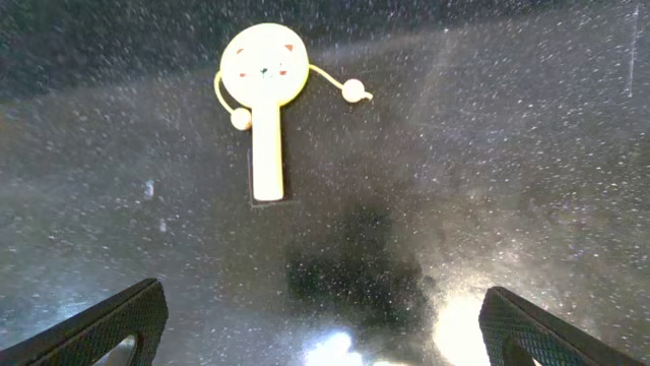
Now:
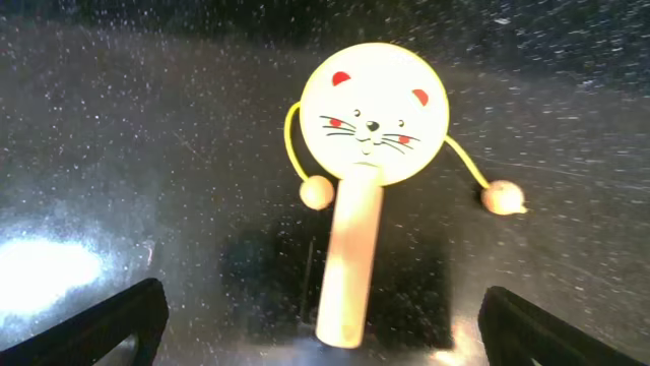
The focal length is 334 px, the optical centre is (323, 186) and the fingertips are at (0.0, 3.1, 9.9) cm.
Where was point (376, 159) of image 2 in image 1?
[270, 88]
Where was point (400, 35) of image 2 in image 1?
[274, 19]
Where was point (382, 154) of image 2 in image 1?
[272, 84]
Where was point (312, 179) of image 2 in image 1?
[236, 111]
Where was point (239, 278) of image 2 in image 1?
[208, 188]
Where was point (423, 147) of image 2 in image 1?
[296, 74]
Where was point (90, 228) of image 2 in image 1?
[112, 183]
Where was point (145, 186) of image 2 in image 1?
[142, 148]
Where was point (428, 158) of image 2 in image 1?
[303, 79]
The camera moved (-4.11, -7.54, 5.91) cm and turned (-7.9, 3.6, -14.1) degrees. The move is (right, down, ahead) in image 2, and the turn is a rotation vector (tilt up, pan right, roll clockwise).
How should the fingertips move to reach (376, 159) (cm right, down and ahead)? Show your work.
In image 1: (270, 88)
Lens distortion: small
Corrected for the turn = (270, 88) rotated by (7.9, -3.6, 14.1) degrees = (278, 21)
Shift in y = 21 - 159 = -138 px
Pixels from centre = 21 - 186 = -165 px
Depth = (focal length × move down - pixels from centre × move ahead) / shift = (334 × (-7.54) - (-165) × 5.91) / (-138) = (-2518.36 - (-975.15)) / (-138) = -1543.21 / (-138) = 11.2 cm
Right of the camera = (x - centre x) × depth / focal length = (376 - 323) × 11.2 / 334 = 1.8 cm
Down from the camera = (y - centre y) × depth / focal length = (159 - 186) × 11.2 / 334 = -0.9 cm
Offset = (right, down, depth) - fingertips = (1.8, -0.9, 11.2) - (0.0, 3.1, 9.9) = (1.8, -4.0, 1.3) cm
Between the fingers? no
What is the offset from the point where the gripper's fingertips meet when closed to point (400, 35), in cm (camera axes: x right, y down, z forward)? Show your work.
In image 1: (274, 19)
Lens distortion: small
Corrected for the turn = (274, 19) rotated by (7.9, -3.6, 14.1) degrees = (300, -55)
Shift in x = 300 - 400 = -100 px
Pixels from centre = 300 - 323 = -23 px
Depth = (focal length × move right - pixels from centre × move ahead) / shift = (334 × (-4.11) - (-23) × 5.91) / (-100) = (-1372.74 - (-135.93)) / (-100) = -1236.81 / (-100) = 12.4 cm
Right of the camera = (x - centre x) × depth / focal length = (400 - 323) × 12.4 / 334 = 2.9 cm
Down from the camera = (y - centre y) × depth / focal length = (35 - 186) × 12.4 / 334 = -5.6 cm
Offset = (right, down, depth) - fingertips = (2.9, -5.6, 12.4) - (0.0, 3.1, 9.9) = (2.9, -8.7, 2.5) cm
Between the fingers? no
